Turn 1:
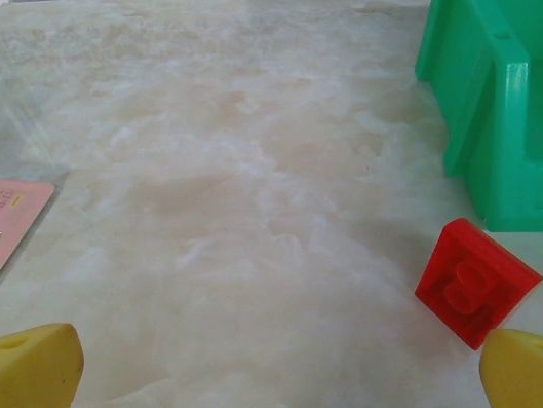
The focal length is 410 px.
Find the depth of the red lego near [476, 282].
Around 0.137 meters.
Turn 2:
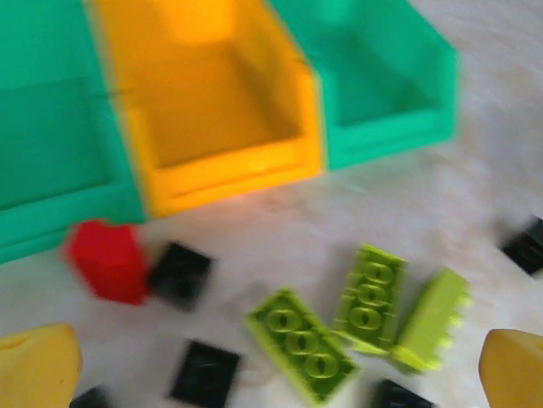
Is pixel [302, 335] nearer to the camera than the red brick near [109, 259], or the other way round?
It looks like the red brick near [109, 259] is nearer.
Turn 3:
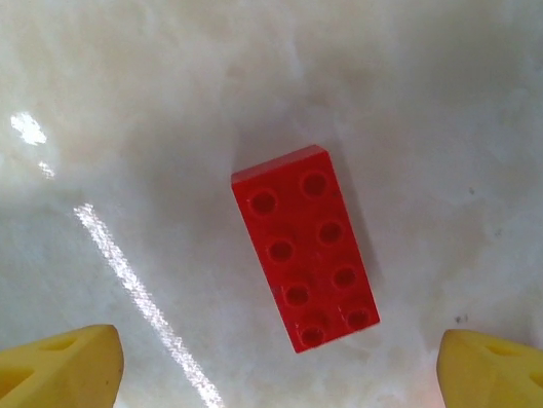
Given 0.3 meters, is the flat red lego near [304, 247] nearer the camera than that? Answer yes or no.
yes
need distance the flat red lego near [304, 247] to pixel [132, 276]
Roughly 0.064 meters in a straight line.
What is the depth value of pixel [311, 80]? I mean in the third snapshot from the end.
0.284 meters, roughly.
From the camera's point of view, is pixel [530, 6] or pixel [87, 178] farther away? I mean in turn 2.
Pixel [530, 6] is further.
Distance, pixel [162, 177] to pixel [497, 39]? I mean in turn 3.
Approximately 0.125 meters.
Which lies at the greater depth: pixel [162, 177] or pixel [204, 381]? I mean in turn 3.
Pixel [204, 381], I'd say.
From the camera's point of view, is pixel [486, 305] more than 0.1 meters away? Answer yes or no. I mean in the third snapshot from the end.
yes
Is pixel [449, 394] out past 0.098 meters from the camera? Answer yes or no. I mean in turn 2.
yes
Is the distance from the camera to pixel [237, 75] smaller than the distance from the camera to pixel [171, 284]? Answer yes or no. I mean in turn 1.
no
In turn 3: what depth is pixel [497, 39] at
The depth is 0.138 meters.
